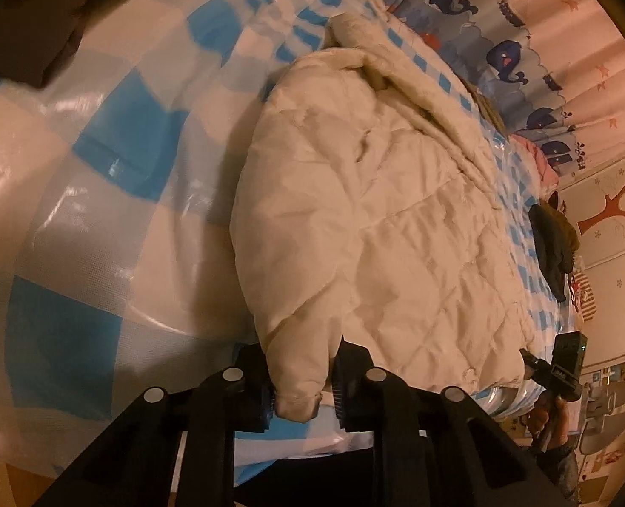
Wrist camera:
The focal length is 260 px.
farther from camera: the blue-and-white checked sheet at (90, 203) than the cream quilted jacket at (388, 220)? Nope.
Compare the spot at pixel (379, 339) with the spot at pixel (387, 185): which one is closer to the camera? The spot at pixel (379, 339).
Check whether the spot at pixel (321, 122) lies at a greater depth than the spot at pixel (156, 157). Yep.
For the log: distance between the blue-and-white checked sheet at (90, 203) and the cream quilted jacket at (388, 220) (cm)? Roughly is fine. ~20cm.
The spot at pixel (296, 311) — depth (cm)? Roughly is fine. ~9cm.
